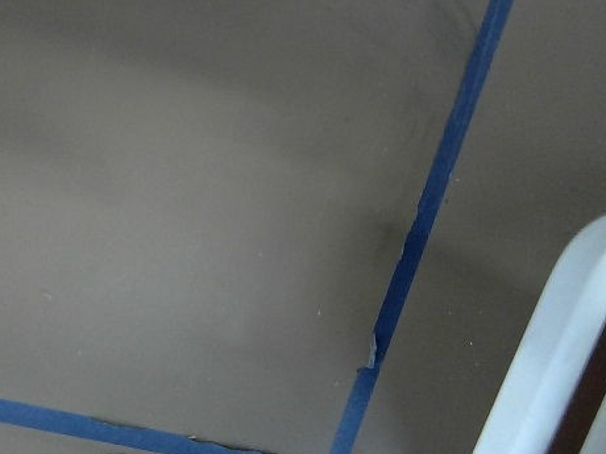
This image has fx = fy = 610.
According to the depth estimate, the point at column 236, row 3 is 24 centimeters from the camera.
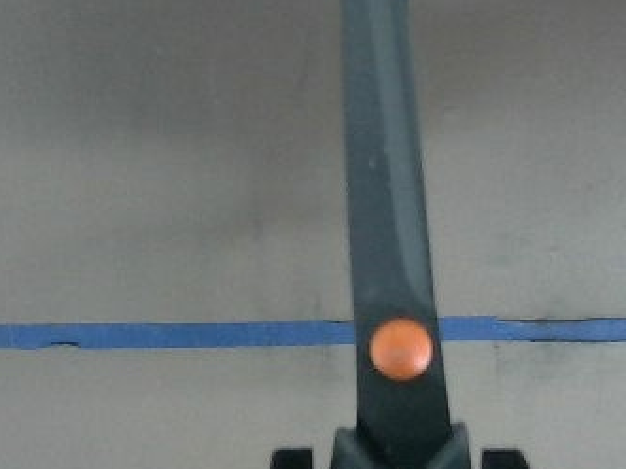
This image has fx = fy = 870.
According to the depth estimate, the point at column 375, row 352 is 15 centimeters from the camera.
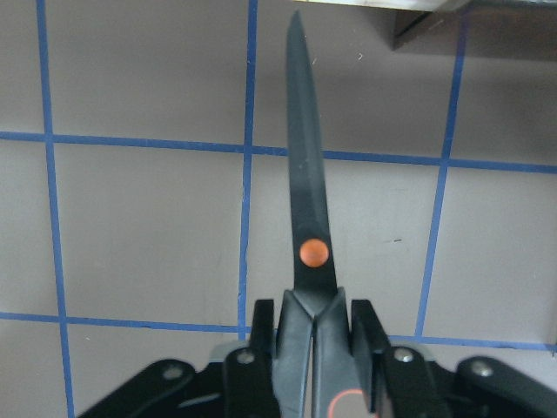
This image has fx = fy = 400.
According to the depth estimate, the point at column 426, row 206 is 50 centimeters from the camera.
